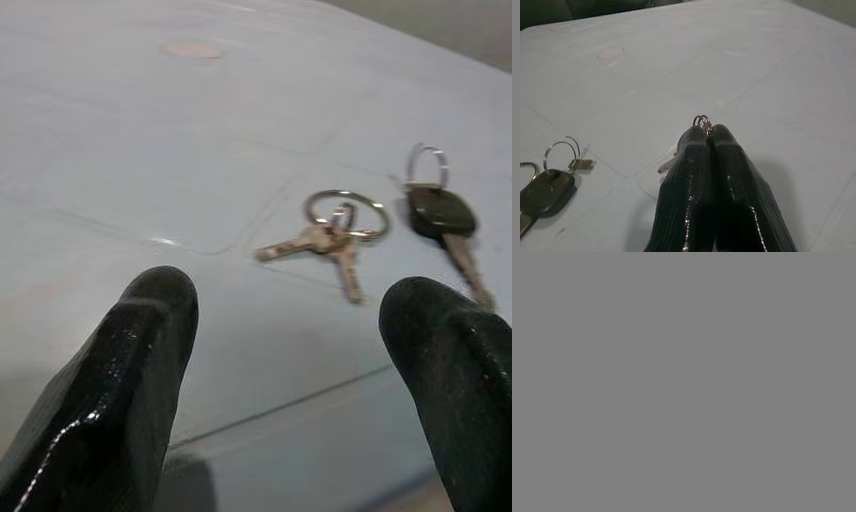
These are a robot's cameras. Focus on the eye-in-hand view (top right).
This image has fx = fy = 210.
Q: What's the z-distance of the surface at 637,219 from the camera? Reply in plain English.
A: From the viewpoint of this photo, the surface at 637,219 is 13.1 centimetres away.
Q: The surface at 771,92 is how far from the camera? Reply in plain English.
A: In camera coordinates, the surface at 771,92 has a depth of 22.1 centimetres.
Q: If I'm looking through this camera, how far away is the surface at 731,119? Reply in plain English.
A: Looking through the camera, the surface at 731,119 is about 19.4 centimetres away.
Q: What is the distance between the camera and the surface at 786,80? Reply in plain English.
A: Along the camera's viewing axis, the surface at 786,80 is 23.5 centimetres out.
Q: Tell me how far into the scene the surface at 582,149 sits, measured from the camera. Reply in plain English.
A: Relative to the camera, the surface at 582,149 sits at a depth of 18.8 centimetres.
